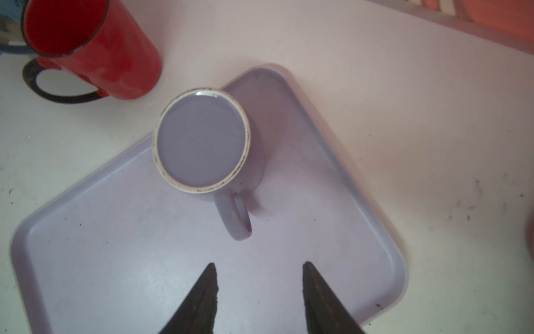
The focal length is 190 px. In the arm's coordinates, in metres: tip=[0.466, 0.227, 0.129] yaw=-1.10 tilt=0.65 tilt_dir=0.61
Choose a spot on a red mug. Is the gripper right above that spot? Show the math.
Red mug: at (67, 27)
Where the gripper would land: (265, 235)
Offset right in the picture ≈ -0.209 m
Offset up in the picture ≈ 0.209 m
Picture right, in the arm's axes = (cos(yaw), sin(yaw)) = (cos(-1.10), sin(-1.10)) = (0.454, -0.891)
Picture up, in the arm's axes = (-sin(yaw), cos(yaw)) = (0.891, 0.454)
Move = offset right × picture right + offset up × picture up = -0.209 × (0.454, -0.891) + 0.209 × (0.891, 0.454) = (0.091, 0.281) m
Target = tip + move = (0.466, 0.227) + (0.091, 0.281) = (0.557, 0.508) m
Distance to move = √(0.091² + 0.281²) = 0.295 m
Lined up (within 0.02 m)? 0.295 ≥ 0.02, so no
